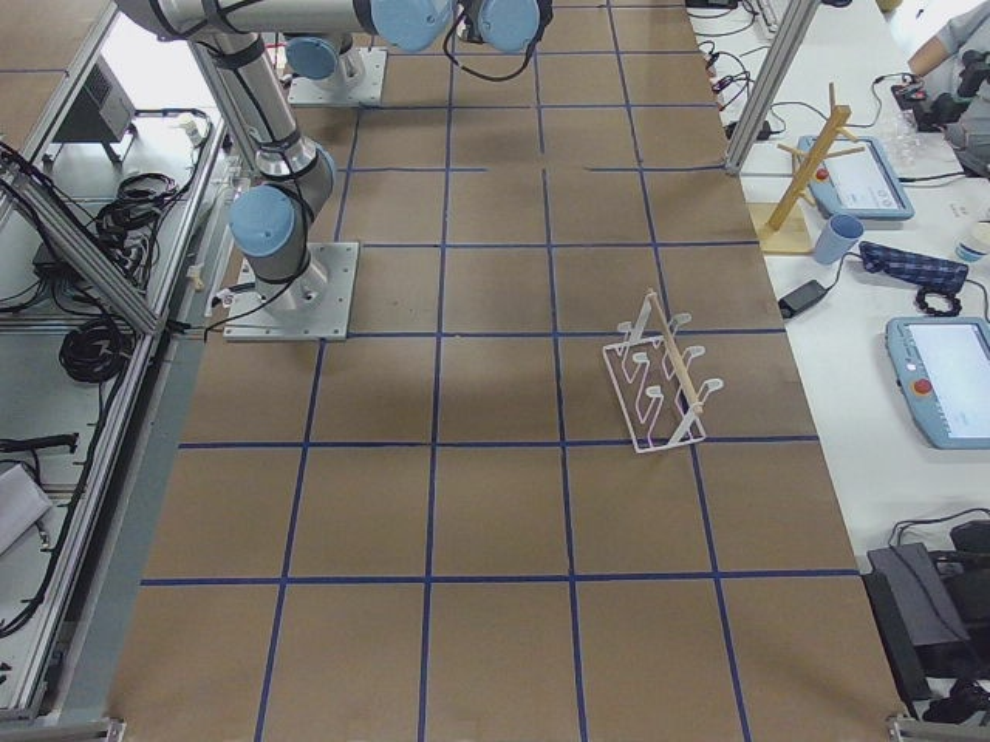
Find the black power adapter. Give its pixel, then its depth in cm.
(811, 292), 130.0 cm
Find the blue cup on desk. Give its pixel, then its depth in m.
(843, 229), 1.314 m
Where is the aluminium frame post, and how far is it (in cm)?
(788, 40), 112.3 cm
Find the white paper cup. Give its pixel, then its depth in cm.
(976, 246), 130.7 cm
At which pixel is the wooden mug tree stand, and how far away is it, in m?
(789, 224), 1.402 m
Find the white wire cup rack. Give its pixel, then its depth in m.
(652, 371), 1.136 m
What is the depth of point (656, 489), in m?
1.018
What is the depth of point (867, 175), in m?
1.470
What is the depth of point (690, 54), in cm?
165.7
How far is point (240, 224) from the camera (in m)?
1.021
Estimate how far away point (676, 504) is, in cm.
100.2
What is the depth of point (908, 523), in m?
1.057
